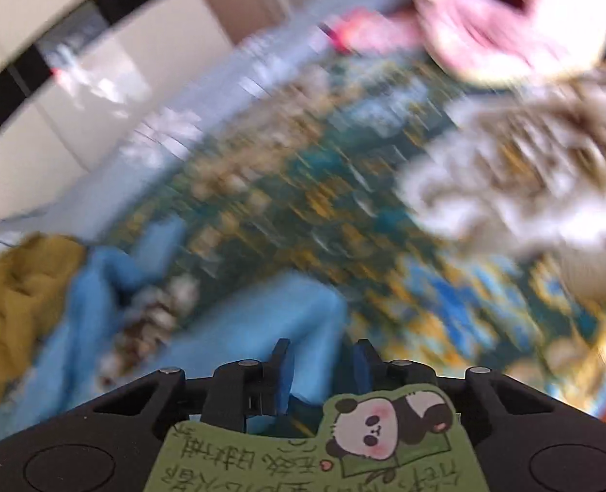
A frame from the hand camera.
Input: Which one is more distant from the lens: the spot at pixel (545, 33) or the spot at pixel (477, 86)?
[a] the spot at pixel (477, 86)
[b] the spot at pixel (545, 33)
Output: [a] the spot at pixel (477, 86)
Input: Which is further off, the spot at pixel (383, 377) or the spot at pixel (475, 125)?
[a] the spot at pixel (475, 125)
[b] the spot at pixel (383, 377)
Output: [a] the spot at pixel (475, 125)
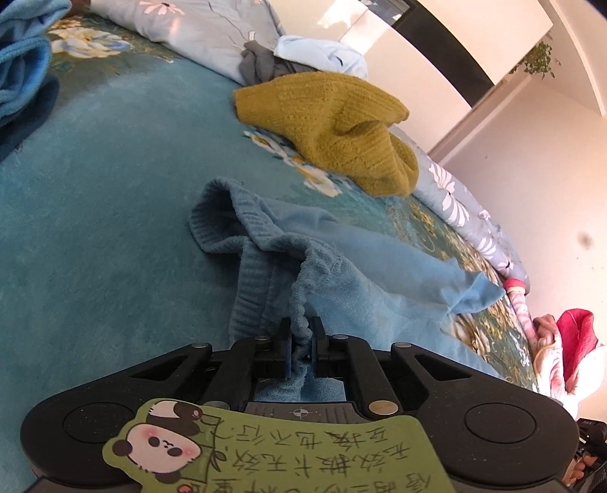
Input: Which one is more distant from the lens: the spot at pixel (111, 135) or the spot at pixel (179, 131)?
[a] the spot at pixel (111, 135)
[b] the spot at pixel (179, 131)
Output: [b] the spot at pixel (179, 131)
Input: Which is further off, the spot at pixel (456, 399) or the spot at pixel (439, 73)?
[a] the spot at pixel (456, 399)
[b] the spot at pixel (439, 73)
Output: [b] the spot at pixel (439, 73)
